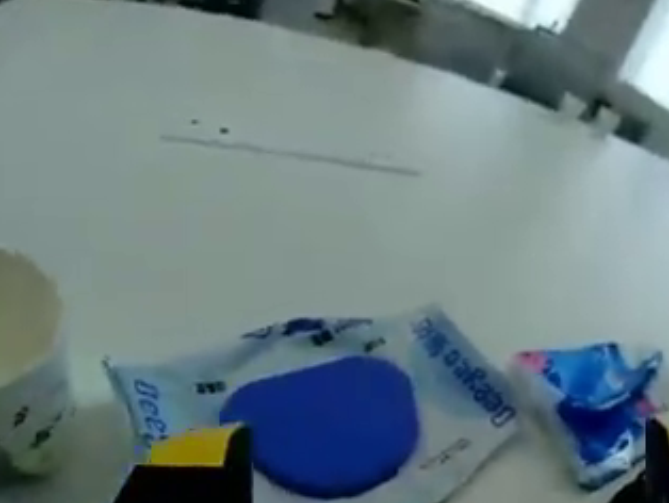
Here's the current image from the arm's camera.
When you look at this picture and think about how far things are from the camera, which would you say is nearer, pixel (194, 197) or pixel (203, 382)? Pixel (203, 382)
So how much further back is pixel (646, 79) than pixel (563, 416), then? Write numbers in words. One hundred eighty-one centimetres
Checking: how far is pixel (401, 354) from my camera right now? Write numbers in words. Twenty-seven centimetres
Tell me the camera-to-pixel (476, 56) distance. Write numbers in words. Two hundred five centimetres
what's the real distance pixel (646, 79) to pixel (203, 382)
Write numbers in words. Two hundred eighty-two centimetres
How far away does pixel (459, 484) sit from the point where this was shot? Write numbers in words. Twenty centimetres
